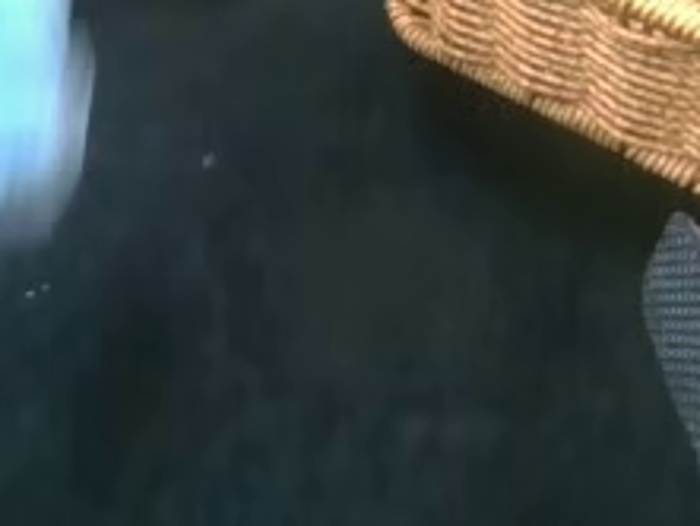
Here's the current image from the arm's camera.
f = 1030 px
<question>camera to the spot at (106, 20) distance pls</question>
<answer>~389 millimeters</answer>
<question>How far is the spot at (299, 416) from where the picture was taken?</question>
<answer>~298 millimeters</answer>
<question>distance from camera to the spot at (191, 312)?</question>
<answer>~320 millimeters</answer>
